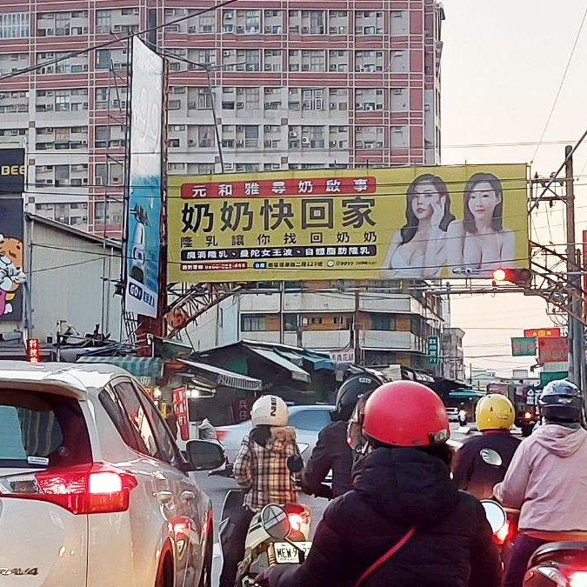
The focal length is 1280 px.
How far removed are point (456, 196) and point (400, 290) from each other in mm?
5400

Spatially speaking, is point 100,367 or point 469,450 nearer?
point 100,367

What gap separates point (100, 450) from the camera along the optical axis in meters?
5.24

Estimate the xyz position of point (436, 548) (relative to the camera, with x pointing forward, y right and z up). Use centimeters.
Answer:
(371, 41, -74)

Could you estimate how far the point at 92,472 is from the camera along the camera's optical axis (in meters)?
5.10

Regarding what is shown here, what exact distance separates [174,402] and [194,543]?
1990cm

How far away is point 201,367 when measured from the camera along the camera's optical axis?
40.5 m

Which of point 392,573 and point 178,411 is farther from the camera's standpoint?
point 178,411

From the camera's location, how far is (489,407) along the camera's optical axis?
9.29 m

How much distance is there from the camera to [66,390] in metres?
5.27

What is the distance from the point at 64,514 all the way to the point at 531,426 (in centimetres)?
1636

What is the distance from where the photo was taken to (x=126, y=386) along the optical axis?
6.56m

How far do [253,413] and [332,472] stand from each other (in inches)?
29.8

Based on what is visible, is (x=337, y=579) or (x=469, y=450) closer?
(x=337, y=579)

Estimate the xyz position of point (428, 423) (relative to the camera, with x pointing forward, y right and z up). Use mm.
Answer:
(3805, 400, -387)

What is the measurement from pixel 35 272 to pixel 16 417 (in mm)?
37545

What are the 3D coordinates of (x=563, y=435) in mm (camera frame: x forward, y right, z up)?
(7199, 1516, -795)

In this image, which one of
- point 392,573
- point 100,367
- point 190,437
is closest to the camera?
point 392,573

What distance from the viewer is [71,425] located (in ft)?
17.2

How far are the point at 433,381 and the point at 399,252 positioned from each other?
34.0m

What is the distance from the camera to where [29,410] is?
521 cm

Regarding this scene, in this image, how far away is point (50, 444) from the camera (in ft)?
17.0

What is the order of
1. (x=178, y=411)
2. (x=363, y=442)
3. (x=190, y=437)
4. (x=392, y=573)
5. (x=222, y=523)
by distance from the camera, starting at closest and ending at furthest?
1. (x=392, y=573)
2. (x=363, y=442)
3. (x=222, y=523)
4. (x=178, y=411)
5. (x=190, y=437)
